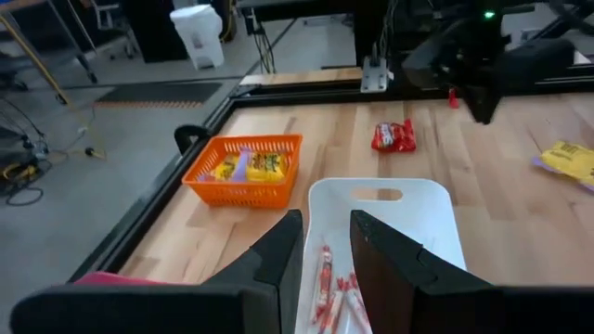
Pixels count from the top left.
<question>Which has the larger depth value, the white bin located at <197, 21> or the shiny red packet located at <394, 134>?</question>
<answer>the white bin</answer>
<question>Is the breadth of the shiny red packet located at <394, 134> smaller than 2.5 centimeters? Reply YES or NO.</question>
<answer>NO</answer>
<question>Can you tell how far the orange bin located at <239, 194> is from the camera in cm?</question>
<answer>around 40.9 centimeters</answer>
